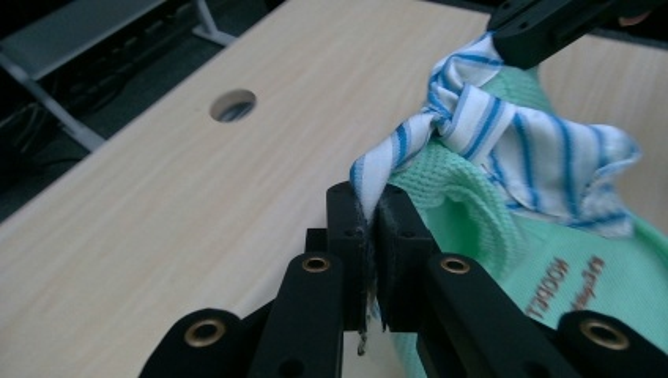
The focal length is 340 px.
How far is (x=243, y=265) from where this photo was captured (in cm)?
24.9

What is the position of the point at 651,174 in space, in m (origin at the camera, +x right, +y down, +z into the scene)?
(0.233, -0.011, 0.249)

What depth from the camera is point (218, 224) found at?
0.891ft

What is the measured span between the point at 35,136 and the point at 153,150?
1598 mm

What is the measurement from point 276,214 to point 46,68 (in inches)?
60.00

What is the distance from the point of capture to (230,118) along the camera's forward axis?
351 mm

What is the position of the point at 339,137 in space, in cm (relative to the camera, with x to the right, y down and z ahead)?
(0.5, -4.6, 30.7)

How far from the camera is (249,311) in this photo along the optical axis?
22.9 centimetres

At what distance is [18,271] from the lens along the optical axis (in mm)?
271

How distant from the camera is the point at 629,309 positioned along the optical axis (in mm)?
176

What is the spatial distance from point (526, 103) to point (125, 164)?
1.094ft

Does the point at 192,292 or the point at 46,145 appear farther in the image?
the point at 46,145

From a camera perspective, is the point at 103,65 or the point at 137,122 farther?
the point at 103,65

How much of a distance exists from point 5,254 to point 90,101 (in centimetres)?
159.1

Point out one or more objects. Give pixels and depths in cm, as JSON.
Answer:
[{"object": "striped cloth", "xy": [475, 133], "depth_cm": 11.3}]

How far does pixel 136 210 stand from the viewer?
29.1 centimetres

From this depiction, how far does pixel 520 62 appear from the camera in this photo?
0.146 meters
